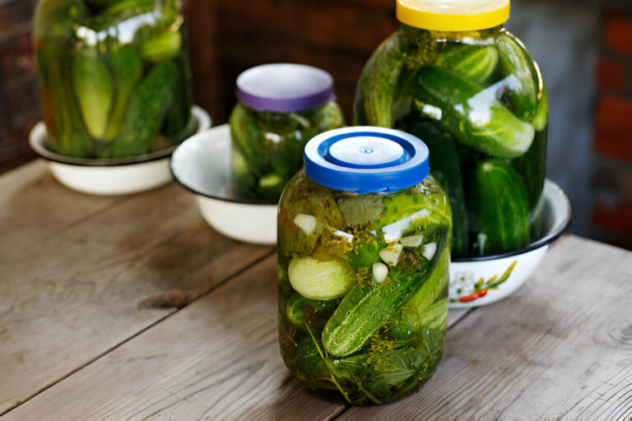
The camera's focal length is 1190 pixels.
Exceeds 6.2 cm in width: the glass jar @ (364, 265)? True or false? true
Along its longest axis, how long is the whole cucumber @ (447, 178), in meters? Probably 0.111 m.
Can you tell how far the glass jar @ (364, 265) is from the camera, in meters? I'd say 0.876 m.
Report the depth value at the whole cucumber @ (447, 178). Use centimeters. It's about 98.7 cm away.
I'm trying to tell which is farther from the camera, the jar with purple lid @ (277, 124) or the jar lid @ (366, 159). The jar with purple lid lies farther out.
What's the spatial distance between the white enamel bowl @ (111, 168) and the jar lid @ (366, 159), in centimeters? Around 42.7 cm.
